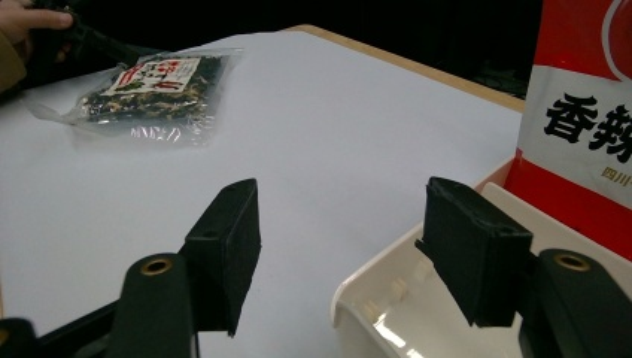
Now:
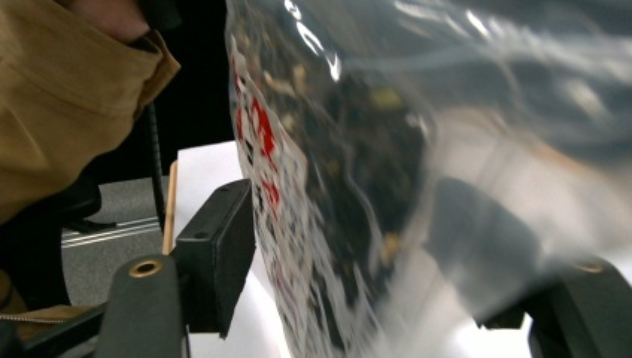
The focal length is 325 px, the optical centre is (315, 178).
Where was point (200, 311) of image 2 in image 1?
on the gripper
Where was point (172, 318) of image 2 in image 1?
on the gripper
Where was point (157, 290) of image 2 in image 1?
on the gripper
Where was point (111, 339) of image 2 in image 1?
on the gripper
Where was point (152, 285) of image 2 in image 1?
on the gripper
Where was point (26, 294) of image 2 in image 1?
out of view
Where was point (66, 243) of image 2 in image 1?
out of view
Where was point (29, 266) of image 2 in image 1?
out of view
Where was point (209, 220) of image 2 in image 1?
on the gripper
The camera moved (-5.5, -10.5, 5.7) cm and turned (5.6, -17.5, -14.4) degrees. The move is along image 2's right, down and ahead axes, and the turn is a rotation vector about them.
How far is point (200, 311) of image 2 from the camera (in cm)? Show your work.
Match in image 1: it moves with the camera, so can't triangulate
Depth by eye ≈ 7.0 cm
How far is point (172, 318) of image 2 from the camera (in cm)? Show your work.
Match in image 1: it moves with the camera, so can't triangulate
Depth by eye ≈ 4.8 cm
